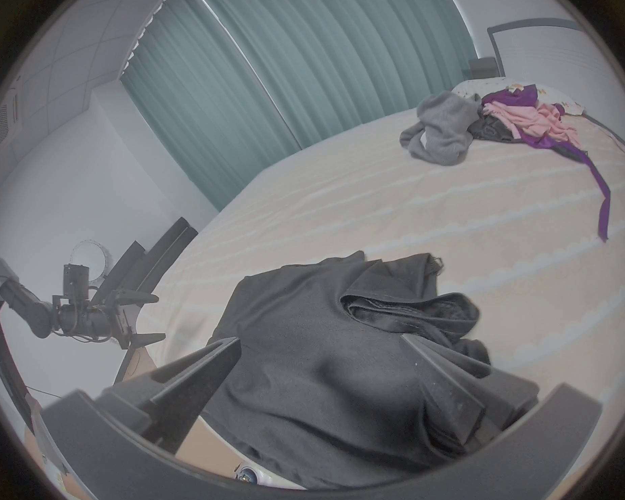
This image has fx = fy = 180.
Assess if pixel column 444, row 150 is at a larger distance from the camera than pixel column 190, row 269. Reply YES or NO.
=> NO
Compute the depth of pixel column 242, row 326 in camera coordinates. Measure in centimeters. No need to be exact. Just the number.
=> 21
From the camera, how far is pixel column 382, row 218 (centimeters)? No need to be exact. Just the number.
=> 25
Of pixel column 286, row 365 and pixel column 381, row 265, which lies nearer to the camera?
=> pixel column 286, row 365
